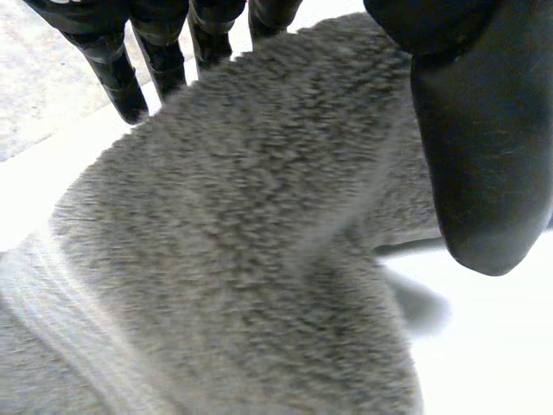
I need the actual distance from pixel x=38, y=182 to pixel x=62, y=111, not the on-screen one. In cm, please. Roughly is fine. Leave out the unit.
21

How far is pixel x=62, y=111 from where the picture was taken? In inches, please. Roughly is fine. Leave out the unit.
23

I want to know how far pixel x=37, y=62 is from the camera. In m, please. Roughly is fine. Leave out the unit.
0.54

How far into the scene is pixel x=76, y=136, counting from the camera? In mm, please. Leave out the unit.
530

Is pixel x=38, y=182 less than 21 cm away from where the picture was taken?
No.

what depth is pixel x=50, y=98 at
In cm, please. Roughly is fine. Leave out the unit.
56

